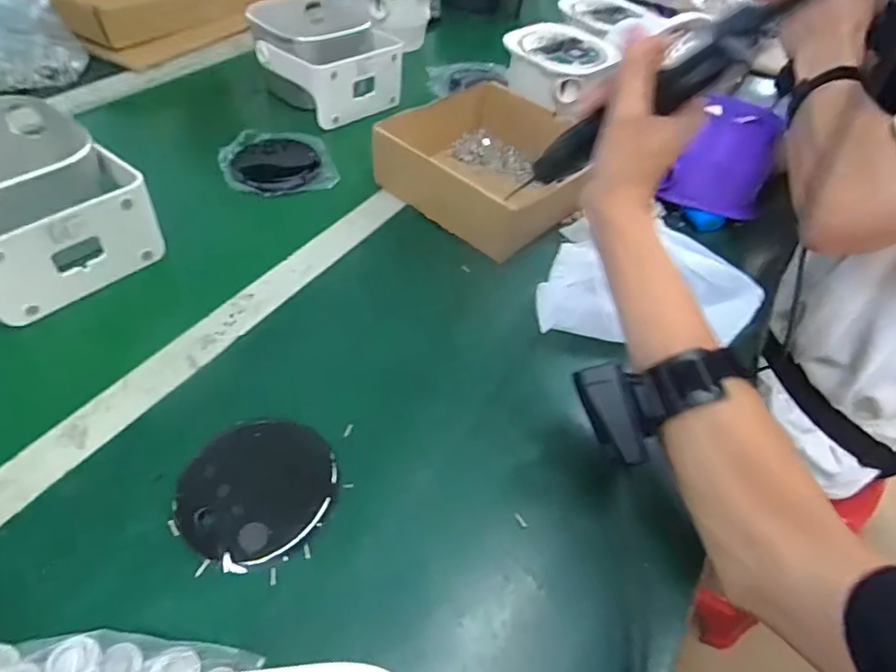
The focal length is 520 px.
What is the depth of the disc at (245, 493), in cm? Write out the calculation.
Endpoints: (174, 493), (336, 493)
Physical size ≈ 11.2 cm
Apparent size = 336 − 174 = 162 px
Distance from the camera = focal length × physical size ÷ apparent size = 520 × 11.2 ÷ 162 = 36.0 cm
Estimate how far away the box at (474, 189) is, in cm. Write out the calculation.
Endpoints: (400, 112), (569, 216)
Physical size ≈ 22.9 cm
Apparent size = √((569 − 400)² + (216 − 112)²) = 198 px
Distance from the camera = focal length × physical size ÷ apparent size = 520 × 22.9 ÷ 198 = 60.1 cm
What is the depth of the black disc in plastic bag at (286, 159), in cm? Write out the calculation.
Endpoints: (217, 162), (337, 169)
Physical size ≈ 14.5 cm
Apparent size = √((337 − 217)² + (169 − 162)²) = 120 px
Distance from the camera = focal length × physical size ÷ apparent size = 520 × 14.5 ÷ 120 = 62.8 cm
